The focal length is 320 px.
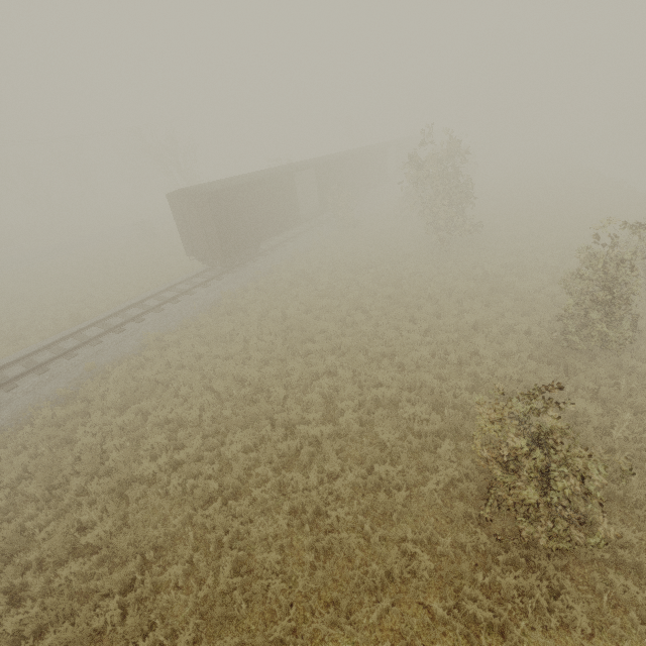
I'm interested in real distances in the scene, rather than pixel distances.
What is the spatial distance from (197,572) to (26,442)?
783 cm

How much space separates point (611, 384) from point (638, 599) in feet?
19.3

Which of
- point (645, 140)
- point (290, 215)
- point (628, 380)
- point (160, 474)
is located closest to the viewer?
point (160, 474)

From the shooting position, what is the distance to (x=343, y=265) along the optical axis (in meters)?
19.1

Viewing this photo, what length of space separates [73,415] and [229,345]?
5.53m

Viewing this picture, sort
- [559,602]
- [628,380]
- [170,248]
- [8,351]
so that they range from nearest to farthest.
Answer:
[559,602] < [628,380] < [8,351] < [170,248]

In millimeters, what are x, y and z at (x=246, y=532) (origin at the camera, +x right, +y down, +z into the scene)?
(-1683, 4625, 7133)

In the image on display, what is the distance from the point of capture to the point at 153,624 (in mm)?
5922

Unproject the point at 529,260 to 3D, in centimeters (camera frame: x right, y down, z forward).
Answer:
(1088, -327, 1703)

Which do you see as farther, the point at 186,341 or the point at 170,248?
the point at 170,248

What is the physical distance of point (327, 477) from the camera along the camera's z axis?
8.02 meters

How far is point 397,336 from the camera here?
41.7ft

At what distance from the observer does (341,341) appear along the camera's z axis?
506 inches

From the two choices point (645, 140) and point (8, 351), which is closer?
point (8, 351)

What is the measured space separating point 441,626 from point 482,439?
4.00 meters

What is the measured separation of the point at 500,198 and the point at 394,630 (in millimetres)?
32857

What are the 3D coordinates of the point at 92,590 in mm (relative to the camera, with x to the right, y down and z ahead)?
(-4619, 5367, 6469)

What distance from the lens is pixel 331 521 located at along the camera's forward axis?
6.73m

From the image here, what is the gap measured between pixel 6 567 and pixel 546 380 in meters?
13.4

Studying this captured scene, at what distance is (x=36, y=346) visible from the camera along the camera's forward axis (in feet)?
48.8
